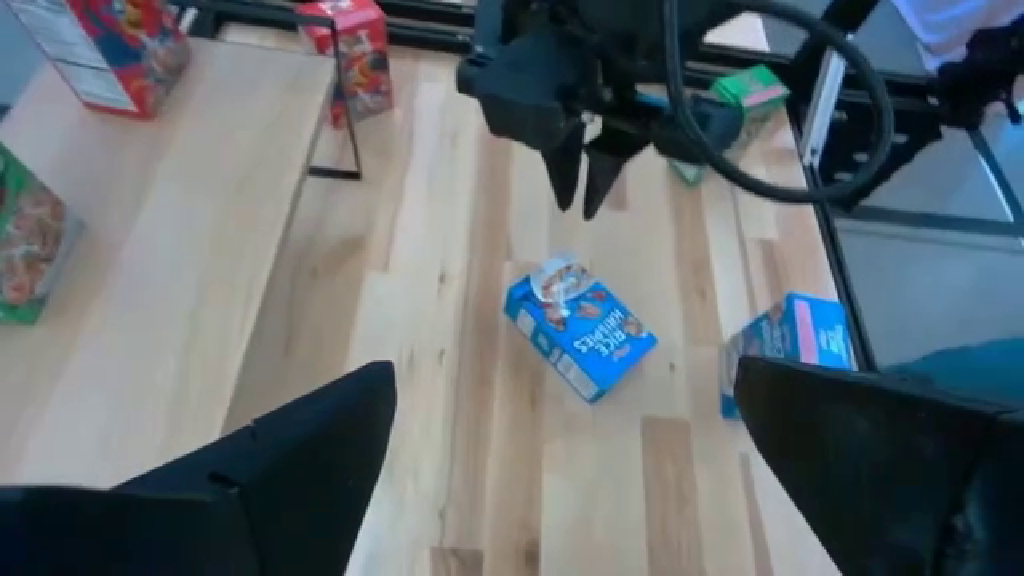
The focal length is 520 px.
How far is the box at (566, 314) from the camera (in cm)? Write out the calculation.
True span ≈ 12.2 cm
Edge pixels: (527, 275), (626, 374)
Apparent span = √((626 - 527)² + (374 - 275)²) = 140 px
Distance from the camera = focal length × true span / apparent span = 520 × 12.2 / 140 = 45.3 cm
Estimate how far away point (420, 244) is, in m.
0.52
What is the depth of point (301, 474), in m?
0.07
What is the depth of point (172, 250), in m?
0.32
